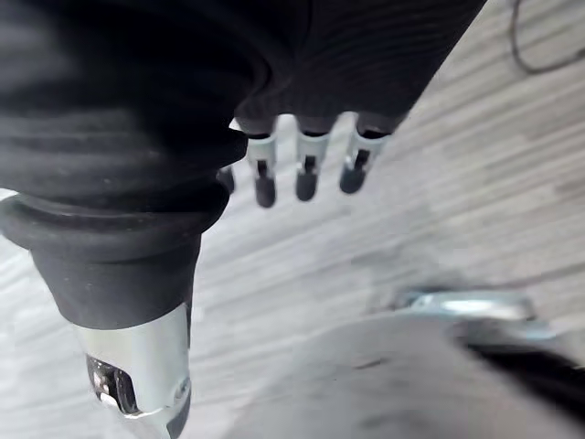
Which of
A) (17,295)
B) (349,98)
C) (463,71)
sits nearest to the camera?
(349,98)

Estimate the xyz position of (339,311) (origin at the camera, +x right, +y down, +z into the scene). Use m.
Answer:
(0.102, 0.152, 0.517)

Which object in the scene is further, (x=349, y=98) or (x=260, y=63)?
(x=349, y=98)

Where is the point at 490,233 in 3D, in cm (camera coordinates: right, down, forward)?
(33.2, 0.5, 44.7)

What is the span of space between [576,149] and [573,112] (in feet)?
0.201

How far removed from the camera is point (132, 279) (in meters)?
0.064

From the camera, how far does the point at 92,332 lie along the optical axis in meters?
0.071

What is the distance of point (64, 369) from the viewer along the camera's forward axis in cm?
77.6

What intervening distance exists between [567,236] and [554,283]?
7.3cm

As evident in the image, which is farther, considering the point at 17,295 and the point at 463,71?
the point at 17,295

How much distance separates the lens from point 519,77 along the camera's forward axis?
0.460m

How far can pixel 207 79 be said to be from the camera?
48 mm

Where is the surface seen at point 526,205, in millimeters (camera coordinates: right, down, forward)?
(381, -40, 435)

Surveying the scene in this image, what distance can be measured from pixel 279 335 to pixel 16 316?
93.6 centimetres

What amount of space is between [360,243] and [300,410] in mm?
365

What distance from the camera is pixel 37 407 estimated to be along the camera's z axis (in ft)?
2.633

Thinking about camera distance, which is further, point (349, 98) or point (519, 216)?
point (519, 216)

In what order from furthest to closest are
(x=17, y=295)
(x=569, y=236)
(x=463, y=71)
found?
1. (x=17, y=295)
2. (x=463, y=71)
3. (x=569, y=236)

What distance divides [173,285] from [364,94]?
7.6 cm

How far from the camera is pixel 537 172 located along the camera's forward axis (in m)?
0.435

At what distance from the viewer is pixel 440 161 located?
487mm

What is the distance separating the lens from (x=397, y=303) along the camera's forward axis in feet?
1.581

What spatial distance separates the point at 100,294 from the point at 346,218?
19.57 inches
